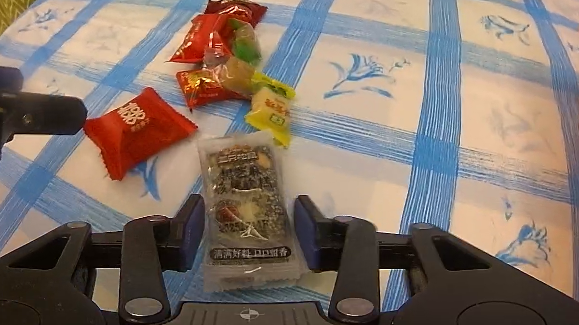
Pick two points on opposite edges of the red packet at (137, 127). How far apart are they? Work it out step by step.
Physical size ≈ 3.6 cm
Opposite edges: (123, 105), (155, 154)
Size in the image = √((155 - 123)² + (154 - 105)²) = 59 px
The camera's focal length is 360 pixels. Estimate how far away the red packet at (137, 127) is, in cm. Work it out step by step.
Depth = focal length × physical size / size in the image = 360 × 3.6 / 59 = 22.0 cm
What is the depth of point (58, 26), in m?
0.358
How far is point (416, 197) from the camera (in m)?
0.182
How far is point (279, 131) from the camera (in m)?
0.214
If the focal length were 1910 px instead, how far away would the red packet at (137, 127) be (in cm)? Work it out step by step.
Depth = focal length × physical size / size in the image = 1910 × 3.6 / 59 = 116.5 cm
